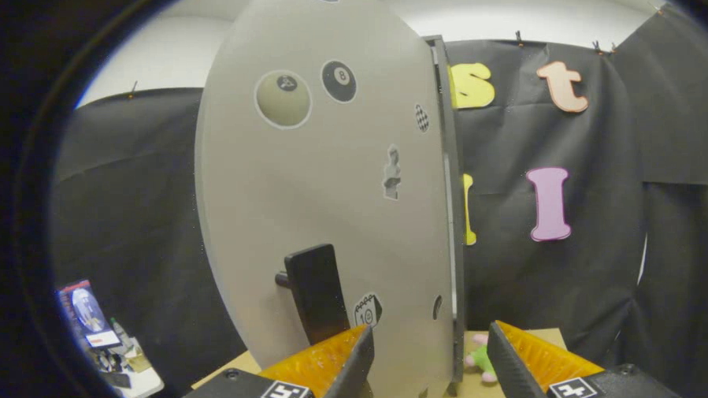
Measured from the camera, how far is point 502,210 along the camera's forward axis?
85.1cm

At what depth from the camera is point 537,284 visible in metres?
0.770

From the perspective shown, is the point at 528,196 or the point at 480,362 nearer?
the point at 480,362

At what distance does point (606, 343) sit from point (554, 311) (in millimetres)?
417

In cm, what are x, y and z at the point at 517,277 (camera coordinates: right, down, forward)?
(63.0, 34.5, 81.3)

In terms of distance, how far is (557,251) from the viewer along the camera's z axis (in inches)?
28.76

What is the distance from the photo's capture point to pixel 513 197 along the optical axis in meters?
0.825

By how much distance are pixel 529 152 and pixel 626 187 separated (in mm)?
449

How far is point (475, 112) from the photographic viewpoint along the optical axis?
2.950 ft

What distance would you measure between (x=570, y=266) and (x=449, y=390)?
2.331 feet

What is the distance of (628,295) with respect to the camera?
20.99 inches

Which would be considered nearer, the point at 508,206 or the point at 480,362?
the point at 480,362

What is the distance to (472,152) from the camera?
0.914 meters

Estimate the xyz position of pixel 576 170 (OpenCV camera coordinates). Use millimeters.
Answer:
(793, -161, 690)

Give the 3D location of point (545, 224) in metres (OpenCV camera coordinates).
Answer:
(0.693, 0.086, 0.755)

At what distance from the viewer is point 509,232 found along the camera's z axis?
0.833 m

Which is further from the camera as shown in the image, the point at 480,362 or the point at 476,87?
the point at 476,87

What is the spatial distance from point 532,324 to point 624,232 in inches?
23.89

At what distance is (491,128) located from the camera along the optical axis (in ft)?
2.846

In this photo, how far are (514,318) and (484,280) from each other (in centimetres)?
24.8

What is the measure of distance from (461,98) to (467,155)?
0.938ft
